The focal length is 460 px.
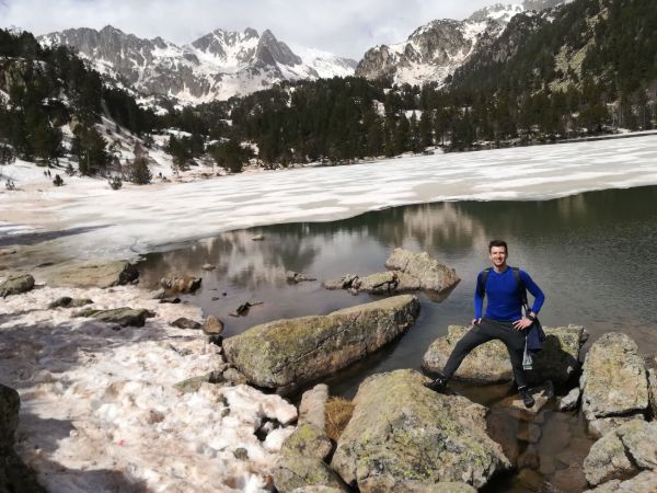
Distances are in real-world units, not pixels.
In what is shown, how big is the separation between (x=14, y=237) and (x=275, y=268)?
28825 millimetres

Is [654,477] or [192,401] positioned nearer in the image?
[654,477]

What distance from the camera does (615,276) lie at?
60.6ft

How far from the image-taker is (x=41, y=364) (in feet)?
40.0

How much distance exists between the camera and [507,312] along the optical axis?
32.9ft

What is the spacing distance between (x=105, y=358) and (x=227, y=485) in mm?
6683

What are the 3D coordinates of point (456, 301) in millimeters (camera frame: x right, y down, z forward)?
(5021, 2177, 18078)

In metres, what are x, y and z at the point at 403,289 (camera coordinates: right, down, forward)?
(3.27, 1.89, 20.02)

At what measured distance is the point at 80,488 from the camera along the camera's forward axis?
723 cm

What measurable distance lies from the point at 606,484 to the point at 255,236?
29493mm

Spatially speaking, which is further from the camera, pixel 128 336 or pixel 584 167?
pixel 584 167

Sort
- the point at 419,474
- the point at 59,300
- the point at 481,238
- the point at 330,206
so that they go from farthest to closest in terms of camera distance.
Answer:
the point at 330,206 > the point at 481,238 > the point at 59,300 > the point at 419,474

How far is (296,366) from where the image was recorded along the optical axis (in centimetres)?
1275

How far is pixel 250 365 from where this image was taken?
41.6 ft

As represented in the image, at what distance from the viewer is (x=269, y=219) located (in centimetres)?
3922

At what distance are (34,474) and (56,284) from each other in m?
17.8

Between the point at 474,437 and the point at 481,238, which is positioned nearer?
the point at 474,437

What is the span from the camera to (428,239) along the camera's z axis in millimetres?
28703

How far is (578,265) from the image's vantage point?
20.5 meters

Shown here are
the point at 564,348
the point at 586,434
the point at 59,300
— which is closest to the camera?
the point at 586,434

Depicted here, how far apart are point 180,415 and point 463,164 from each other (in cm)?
7612

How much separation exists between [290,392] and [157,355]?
4.15 meters

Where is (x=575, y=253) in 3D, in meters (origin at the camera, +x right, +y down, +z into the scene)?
(12.13, 0.35, 22.56)
